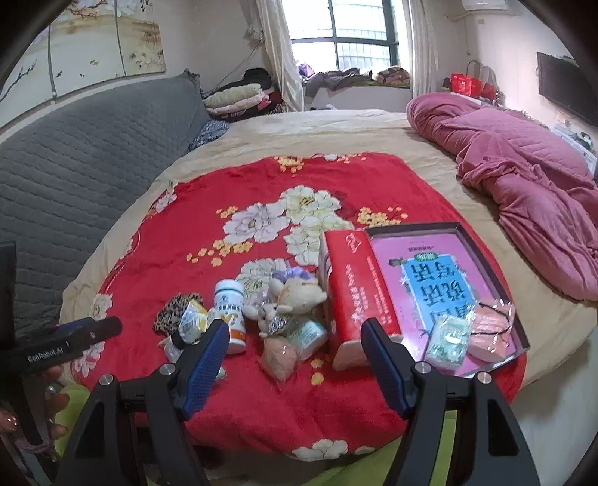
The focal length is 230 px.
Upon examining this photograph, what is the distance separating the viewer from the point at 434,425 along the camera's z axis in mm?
46

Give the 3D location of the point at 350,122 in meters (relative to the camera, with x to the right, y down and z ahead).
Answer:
(0.328, -0.852, 1.191)

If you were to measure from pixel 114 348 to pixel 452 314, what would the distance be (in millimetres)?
590

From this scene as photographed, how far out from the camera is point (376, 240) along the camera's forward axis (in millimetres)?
418

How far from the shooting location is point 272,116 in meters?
1.510

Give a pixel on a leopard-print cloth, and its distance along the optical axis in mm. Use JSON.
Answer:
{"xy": [174, 318], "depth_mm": 326}

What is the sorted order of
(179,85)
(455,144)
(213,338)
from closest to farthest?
(213,338), (455,144), (179,85)

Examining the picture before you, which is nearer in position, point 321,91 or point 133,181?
point 133,181

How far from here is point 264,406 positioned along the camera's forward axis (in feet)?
0.773

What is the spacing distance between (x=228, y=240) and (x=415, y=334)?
410 millimetres

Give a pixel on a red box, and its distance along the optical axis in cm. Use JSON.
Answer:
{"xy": [355, 288], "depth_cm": 26.0}

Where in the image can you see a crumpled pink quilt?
[523,180]

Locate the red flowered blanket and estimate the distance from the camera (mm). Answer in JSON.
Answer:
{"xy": [179, 239], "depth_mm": 516}

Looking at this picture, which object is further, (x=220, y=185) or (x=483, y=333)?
(x=220, y=185)

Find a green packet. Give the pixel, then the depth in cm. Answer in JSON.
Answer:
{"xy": [450, 337], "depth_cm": 24.1}

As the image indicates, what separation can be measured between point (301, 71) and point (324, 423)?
340.2cm

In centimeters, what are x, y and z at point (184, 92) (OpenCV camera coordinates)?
(-82.3, -123.0, 118.6)

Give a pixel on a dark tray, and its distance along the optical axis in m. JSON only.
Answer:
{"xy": [411, 227], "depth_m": 0.412}

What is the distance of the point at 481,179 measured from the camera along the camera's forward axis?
47.3 cm

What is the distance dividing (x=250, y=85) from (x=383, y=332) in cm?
213.9

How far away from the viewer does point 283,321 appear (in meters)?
0.265

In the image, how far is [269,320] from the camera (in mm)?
273

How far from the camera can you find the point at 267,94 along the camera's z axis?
187.9cm
